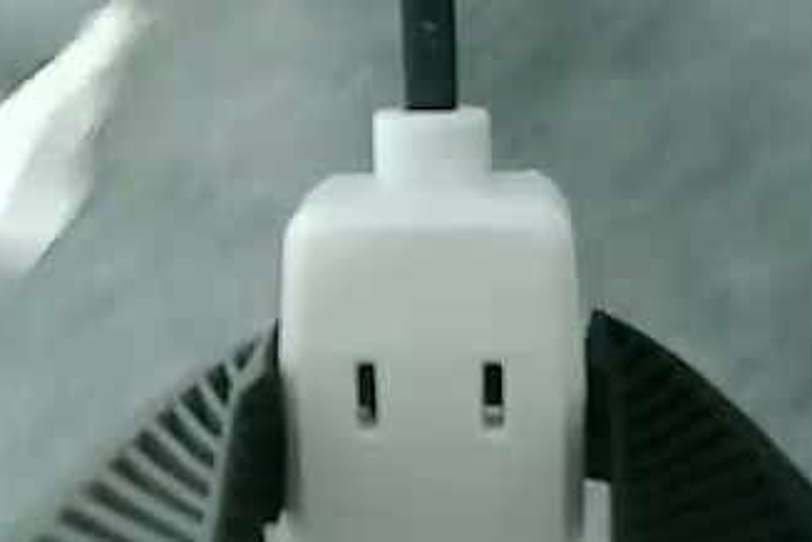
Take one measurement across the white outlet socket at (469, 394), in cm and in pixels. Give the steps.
Actual span ≈ 3.2 cm
Edge pixels: (283, 392), (583, 396)
Span in pixels = √((583 - 283)² + (396 - 392)²) = 300 px
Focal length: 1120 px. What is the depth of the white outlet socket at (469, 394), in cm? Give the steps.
Depth = focal length × actual span / span in pixels = 1120 × 3.2 / 300 = 11.9 cm
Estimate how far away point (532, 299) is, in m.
0.116
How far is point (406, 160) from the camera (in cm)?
12.4
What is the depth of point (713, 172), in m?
0.185
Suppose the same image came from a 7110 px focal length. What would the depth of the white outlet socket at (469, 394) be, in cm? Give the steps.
Depth = focal length × actual span / span in pixels = 7110 × 3.2 / 300 = 75.8 cm
